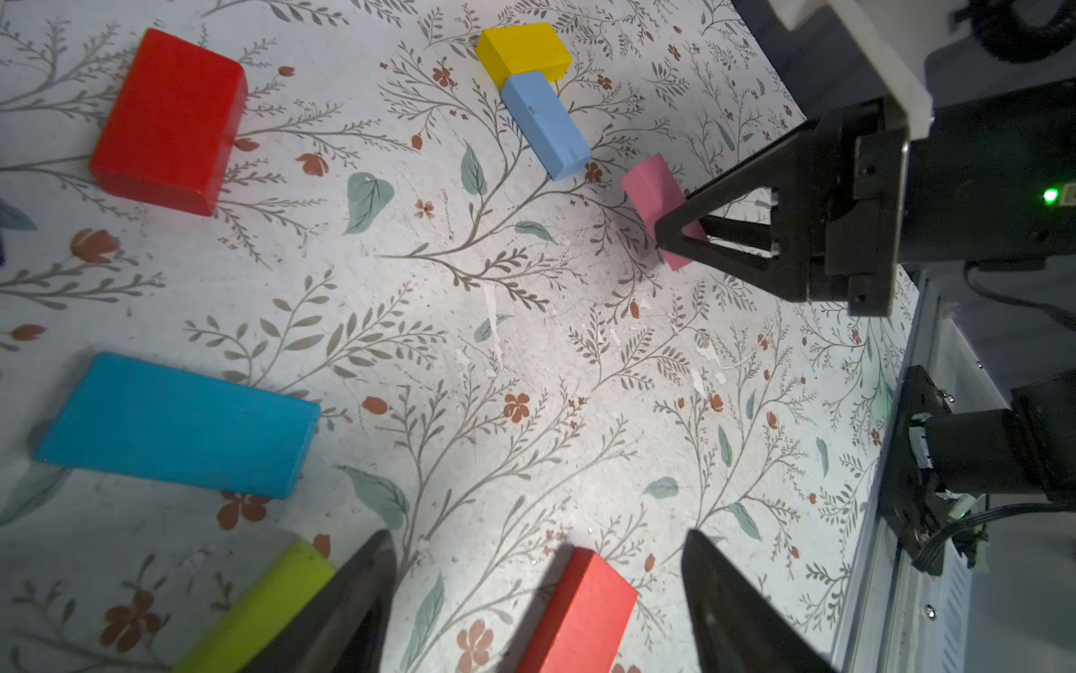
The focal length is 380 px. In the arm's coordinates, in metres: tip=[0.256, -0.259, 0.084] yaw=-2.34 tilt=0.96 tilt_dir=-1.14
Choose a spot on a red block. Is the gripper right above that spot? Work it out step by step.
Red block: at (582, 612)
Spot straight below the gripper: (458, 533)
Error right in the picture ≈ 0.050 m
Error up in the picture ≈ -0.028 m
Picture right, in the arm's axes = (cos(yaw), sin(yaw)) = (cos(-2.34), sin(-2.34)) = (-0.696, -0.718)
Picture up, in the arm's axes = (-sin(yaw), cos(yaw)) = (0.718, -0.696)
Move = error right * picture right + error up * picture up = 0.050 * (-0.696, -0.718) + (-0.028) * (0.718, -0.696) = (-0.055, -0.016) m
Target = tip + move = (0.256, -0.259) + (-0.055, -0.016) = (0.201, -0.275) m
Distance to move = sqrt((-0.055)^2 + (-0.016)^2) = 0.057 m
Lined up (within 0.02 m)? 0.057 >= 0.02, so no
